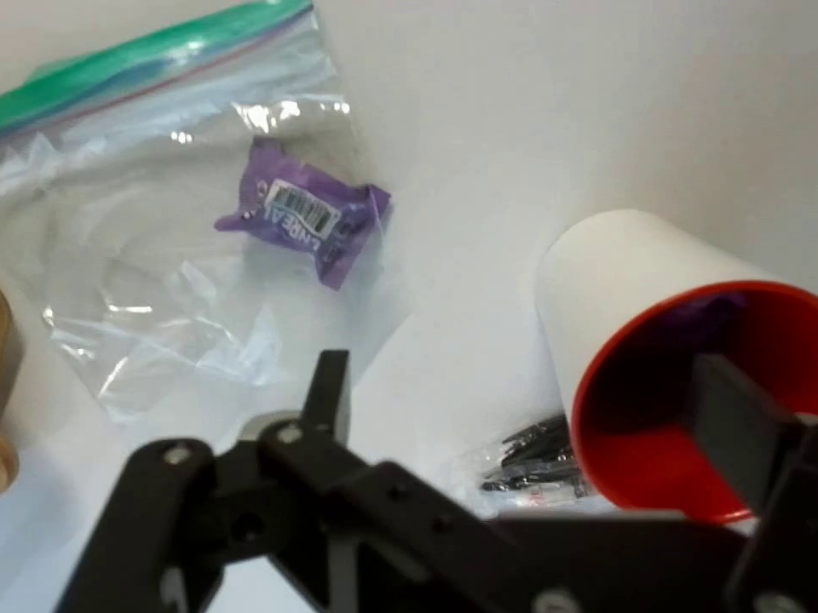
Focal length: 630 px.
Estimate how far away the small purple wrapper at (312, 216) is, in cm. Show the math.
Real span ≈ 5.8 cm
Edge pixels: (241, 181), (365, 243)
Apparent span = √((365 − 241)² + (243 − 181)²) = 139 px
Depth = focal length × real span ÷ apparent span = 630 × 5.8 ÷ 139 = 26.3 cm
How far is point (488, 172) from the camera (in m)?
0.267
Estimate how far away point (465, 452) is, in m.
0.326
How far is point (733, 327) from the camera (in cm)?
24.1
